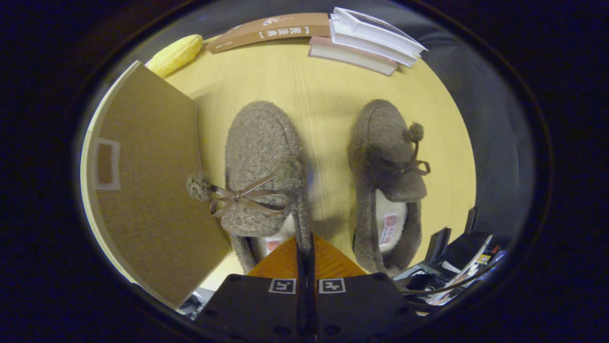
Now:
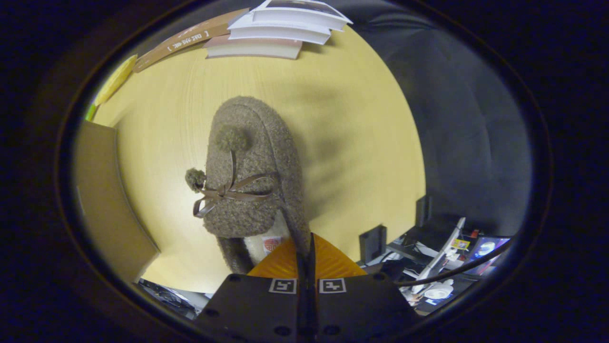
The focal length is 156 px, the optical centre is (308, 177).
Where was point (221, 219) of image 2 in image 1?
moved
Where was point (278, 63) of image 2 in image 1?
[375, 77]
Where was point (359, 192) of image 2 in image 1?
[437, 196]
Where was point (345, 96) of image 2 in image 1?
[427, 115]
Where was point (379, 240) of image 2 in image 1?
[442, 244]
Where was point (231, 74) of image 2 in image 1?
[340, 78]
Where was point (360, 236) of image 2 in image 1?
[433, 236]
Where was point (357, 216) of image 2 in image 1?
[433, 217]
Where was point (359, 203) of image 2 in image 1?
[436, 206]
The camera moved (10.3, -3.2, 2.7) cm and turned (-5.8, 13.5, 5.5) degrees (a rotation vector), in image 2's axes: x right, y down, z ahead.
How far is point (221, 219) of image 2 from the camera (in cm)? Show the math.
Match in image 1: it moved, so can't triangulate
Depth by eye ≈ 11.2 cm
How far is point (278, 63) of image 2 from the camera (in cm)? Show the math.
Match in image 1: (375, 77)
Lens distortion: too large to triangulate
Depth by eye ≈ 18.3 cm
